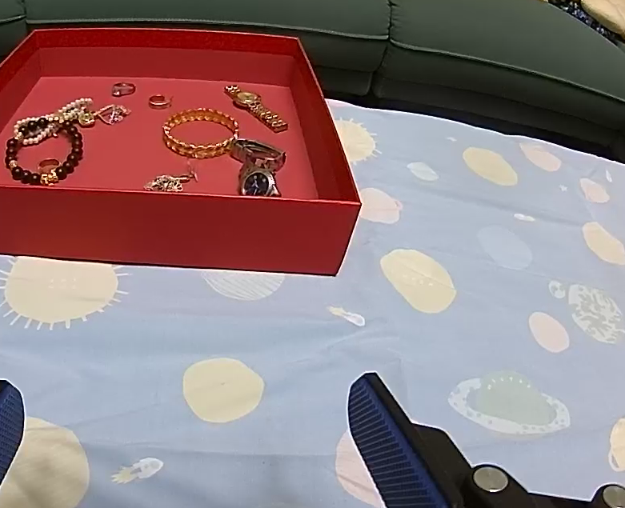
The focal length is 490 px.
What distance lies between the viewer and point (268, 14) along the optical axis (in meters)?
0.817

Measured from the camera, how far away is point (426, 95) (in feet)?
3.227

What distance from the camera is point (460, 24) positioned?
2.884ft

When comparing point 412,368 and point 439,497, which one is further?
point 412,368

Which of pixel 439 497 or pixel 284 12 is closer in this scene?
pixel 439 497

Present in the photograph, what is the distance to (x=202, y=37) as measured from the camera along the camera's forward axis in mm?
389

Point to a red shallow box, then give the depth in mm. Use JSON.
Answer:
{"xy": [134, 227], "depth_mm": 229}

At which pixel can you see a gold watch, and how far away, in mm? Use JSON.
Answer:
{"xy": [257, 106], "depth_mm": 386}

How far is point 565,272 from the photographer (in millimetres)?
317

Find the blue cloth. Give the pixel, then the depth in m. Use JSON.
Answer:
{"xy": [502, 303], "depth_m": 0.282}

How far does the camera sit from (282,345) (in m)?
0.231

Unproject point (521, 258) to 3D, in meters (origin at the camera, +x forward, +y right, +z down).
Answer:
(0.318, 0.146, 0.003)

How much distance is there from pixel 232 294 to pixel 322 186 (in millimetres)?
100

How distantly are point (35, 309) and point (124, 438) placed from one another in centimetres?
8.4

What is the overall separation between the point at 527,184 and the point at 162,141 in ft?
0.988

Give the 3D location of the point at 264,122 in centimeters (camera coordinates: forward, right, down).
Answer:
(37.6, -3.5, -10.2)

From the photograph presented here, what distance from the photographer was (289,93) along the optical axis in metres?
0.424

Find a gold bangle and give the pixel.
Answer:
(199, 131)

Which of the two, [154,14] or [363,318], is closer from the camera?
[363,318]

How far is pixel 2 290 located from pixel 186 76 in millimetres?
271

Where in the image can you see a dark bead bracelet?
[45,154]

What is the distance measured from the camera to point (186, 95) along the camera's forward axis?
39.3 cm
